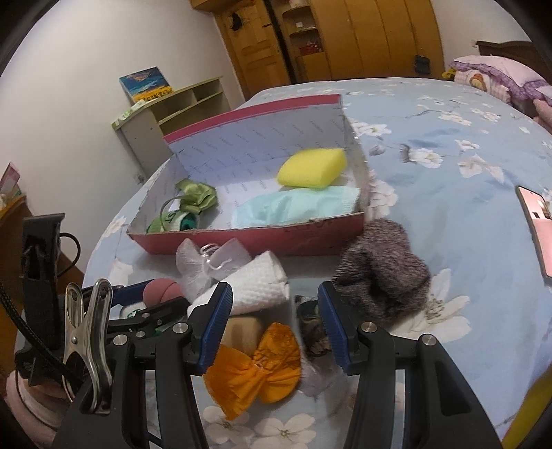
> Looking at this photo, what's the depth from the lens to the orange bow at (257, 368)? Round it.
Maybe 0.11 metres.
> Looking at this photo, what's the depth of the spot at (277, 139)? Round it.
Maybe 0.28 metres.
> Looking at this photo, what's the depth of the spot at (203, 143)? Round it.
Maybe 0.30 metres.
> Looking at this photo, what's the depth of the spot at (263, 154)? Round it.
Maybe 0.30 metres.
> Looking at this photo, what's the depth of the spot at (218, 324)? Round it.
Maybe 0.09 metres.
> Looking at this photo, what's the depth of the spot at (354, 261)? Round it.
Maybe 0.12 metres.
